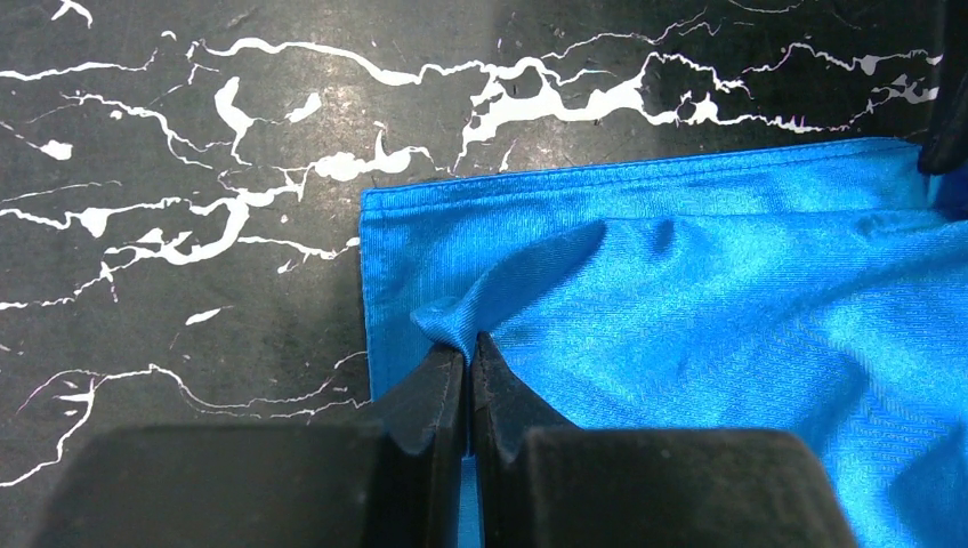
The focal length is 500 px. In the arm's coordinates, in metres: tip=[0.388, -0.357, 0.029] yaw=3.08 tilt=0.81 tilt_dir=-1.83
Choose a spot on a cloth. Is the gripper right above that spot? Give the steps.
Cloth: pixel (724, 290)
Where the gripper would land: (460, 330)
Error right in the image ≈ 0.090 m
Error up in the image ≈ 0.012 m
Image right, in the arm's axes = (cos(yaw), sin(yaw)) = (cos(3.08), sin(3.08)) = (-0.998, 0.062)
Image up, in the arm's axes = (-sin(yaw), cos(yaw)) = (-0.062, -0.998)
Move = error right × image right + error up × image up = 0.090 × (-0.998, 0.062) + 0.012 × (-0.062, -0.998) = (-0.091, -0.006) m
New position = tip + move = (0.388, -0.357) + (-0.091, -0.006) = (0.297, -0.363) m
Distance to move = √((-0.091)² + (-0.006)²) = 0.091 m
Lined up (within 0.02 m)? 0.091 ≥ 0.02, so no
